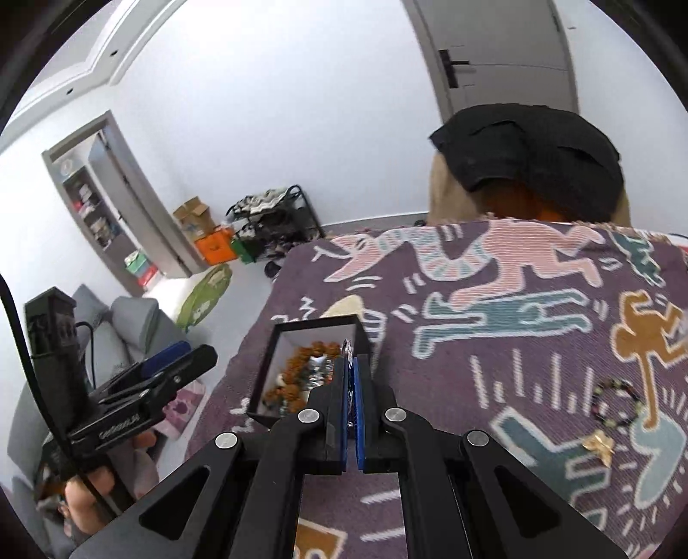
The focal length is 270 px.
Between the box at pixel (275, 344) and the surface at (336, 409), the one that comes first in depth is the surface at (336, 409).
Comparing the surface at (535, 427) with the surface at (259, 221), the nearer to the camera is the surface at (535, 427).
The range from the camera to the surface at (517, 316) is 26.4 cm.
